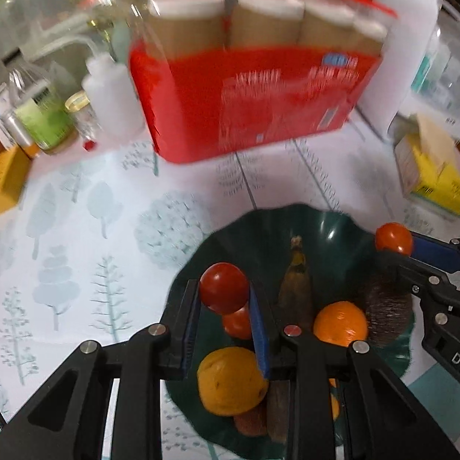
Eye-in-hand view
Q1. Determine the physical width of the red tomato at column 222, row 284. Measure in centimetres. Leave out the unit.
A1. 2.6

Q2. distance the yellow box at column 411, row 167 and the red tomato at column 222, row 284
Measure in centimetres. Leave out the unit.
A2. 31.5

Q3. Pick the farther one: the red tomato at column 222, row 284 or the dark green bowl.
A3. dark green bowl

